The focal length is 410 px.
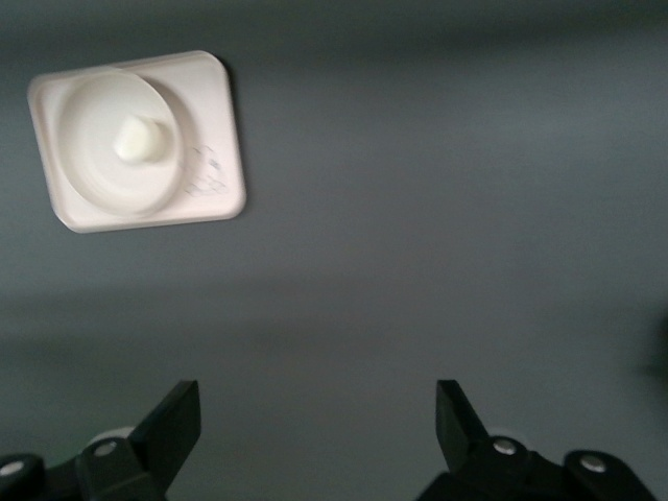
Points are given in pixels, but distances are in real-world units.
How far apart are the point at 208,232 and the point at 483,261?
38.5cm

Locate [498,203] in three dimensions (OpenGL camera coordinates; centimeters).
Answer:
(20.6, 6.3, -51.3)

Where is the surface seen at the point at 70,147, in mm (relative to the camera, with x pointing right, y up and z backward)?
(-387, 152, -581)

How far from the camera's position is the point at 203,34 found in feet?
1.732

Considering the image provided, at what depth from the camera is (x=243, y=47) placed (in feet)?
1.715

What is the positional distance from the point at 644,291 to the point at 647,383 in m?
0.129

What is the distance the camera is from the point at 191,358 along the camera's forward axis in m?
0.631

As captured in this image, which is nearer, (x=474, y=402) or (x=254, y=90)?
(x=254, y=90)

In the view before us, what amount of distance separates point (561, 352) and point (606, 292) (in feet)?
0.321

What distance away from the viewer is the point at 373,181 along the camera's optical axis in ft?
1.742

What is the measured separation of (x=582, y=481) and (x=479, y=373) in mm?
510

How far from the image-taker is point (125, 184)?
0.587 metres

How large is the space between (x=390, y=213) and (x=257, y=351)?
0.943 feet

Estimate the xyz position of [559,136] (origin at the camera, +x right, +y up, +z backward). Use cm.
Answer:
(27.1, 14.1, -48.6)

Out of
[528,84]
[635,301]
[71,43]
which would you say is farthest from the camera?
[71,43]

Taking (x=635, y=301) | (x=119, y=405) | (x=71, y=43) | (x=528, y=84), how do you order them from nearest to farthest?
(x=528, y=84)
(x=635, y=301)
(x=71, y=43)
(x=119, y=405)

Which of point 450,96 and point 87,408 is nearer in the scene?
point 450,96

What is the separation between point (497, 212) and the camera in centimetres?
51.6

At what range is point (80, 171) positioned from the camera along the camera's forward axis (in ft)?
1.935

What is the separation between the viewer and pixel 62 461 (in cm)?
71.6

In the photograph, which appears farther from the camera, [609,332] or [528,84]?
[609,332]

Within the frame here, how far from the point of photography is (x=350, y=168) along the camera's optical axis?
1.746ft

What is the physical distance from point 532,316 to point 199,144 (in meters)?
0.509
